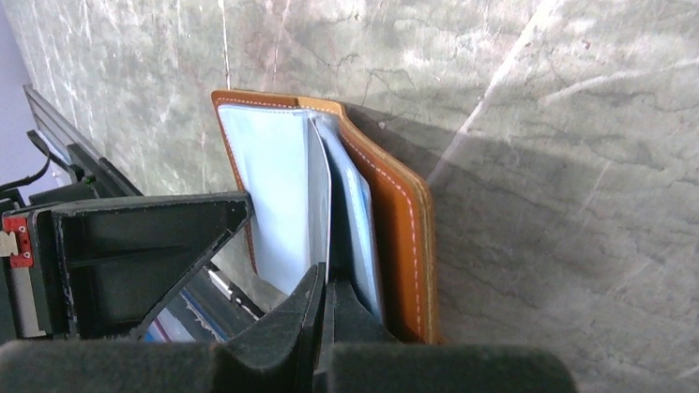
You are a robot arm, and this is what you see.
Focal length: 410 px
### I want to know the distance between the gripper fingertips and the tan-brown leather card holder @ (399, 188). No need to be exact.
54 millimetres

